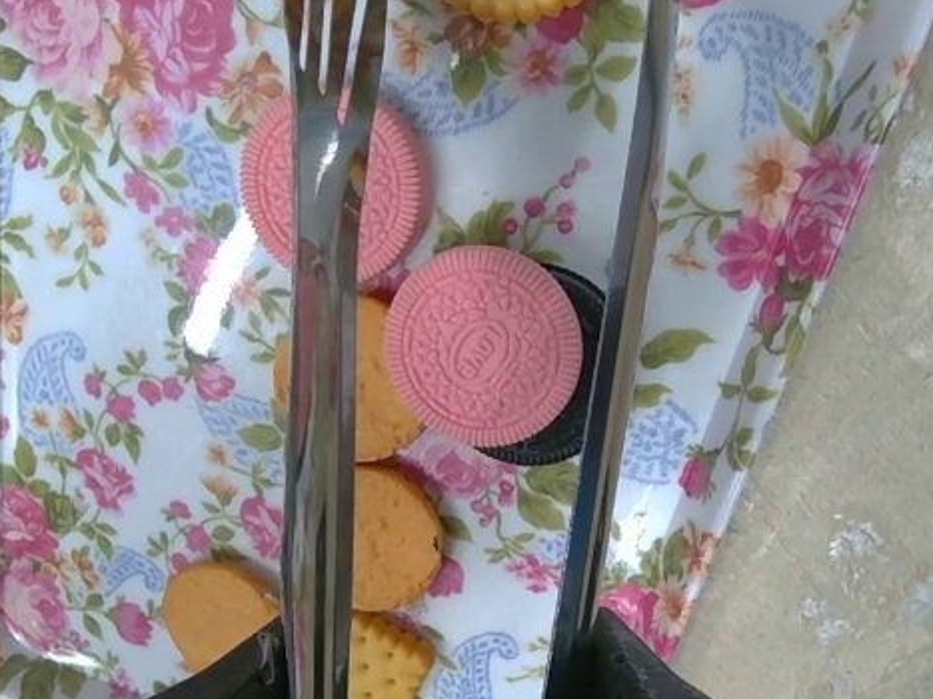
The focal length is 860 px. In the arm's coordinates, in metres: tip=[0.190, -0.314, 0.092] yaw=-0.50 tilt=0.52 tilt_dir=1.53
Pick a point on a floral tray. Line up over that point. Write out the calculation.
Floral tray: at (98, 92)
Spot straight below the gripper: (545, 473)
Offset right in the picture ~ -0.112 m
Offset up in the picture ~ 0.089 m
Picture right, in the arm's axes = (cos(yaw), sin(yaw)) = (cos(-0.50), sin(-0.50)) = (0.878, -0.479)
Picture up, in the arm's axes = (-sin(yaw), cos(yaw)) = (0.479, 0.878)
Move = offset right * picture right + offset up * picture up = -0.112 * (0.878, -0.479) + 0.089 * (0.479, 0.878) = (-0.056, 0.132) m
Target = tip + move = (0.190, -0.314) + (-0.056, 0.132) = (0.134, -0.182) m
Distance to move = sqrt((-0.056)**2 + 0.132**2) = 0.143 m
Lined up before the move (within 0.02 m)? 0.143 >= 0.02, so no
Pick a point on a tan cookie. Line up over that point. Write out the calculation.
Tan cookie: at (216, 606)
Spot straight below the gripper: (545, 473)
Offset right in the picture ~ -0.094 m
Offset up in the picture ~ -0.048 m
Picture right, in the arm's axes = (cos(yaw), sin(yaw)) = (cos(-0.50), sin(-0.50)) = (0.878, -0.479)
Picture up, in the arm's axes = (-sin(yaw), cos(yaw)) = (0.479, 0.878)
Move = offset right * picture right + offset up * picture up = -0.094 * (0.878, -0.479) + (-0.048) * (0.479, 0.878) = (-0.106, 0.003) m
Target = tip + move = (0.190, -0.314) + (-0.106, 0.003) = (0.084, -0.311) m
Distance to move = sqrt((-0.106)**2 + 0.003**2) = 0.106 m
Lined up before the move (within 0.02 m)? 0.106 >= 0.02, so no
